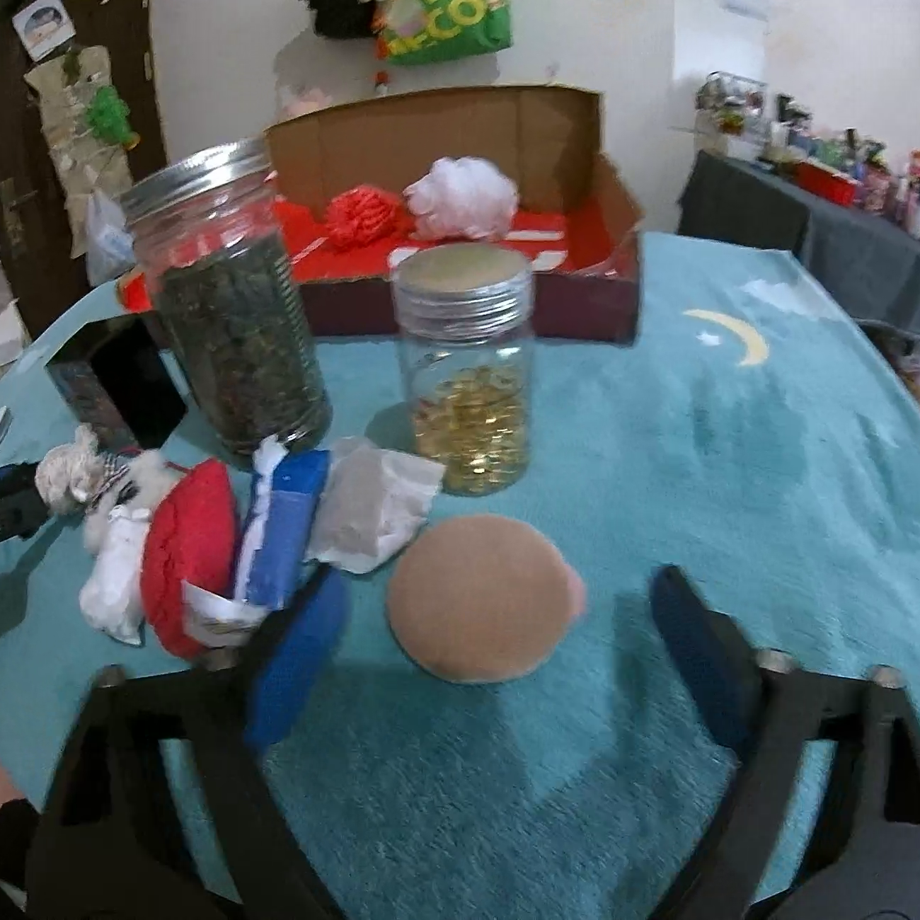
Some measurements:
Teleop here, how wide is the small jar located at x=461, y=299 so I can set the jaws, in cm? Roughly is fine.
4 cm
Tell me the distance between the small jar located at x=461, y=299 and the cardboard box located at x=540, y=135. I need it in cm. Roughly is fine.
35 cm
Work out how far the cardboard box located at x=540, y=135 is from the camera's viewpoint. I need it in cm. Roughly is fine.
34 cm
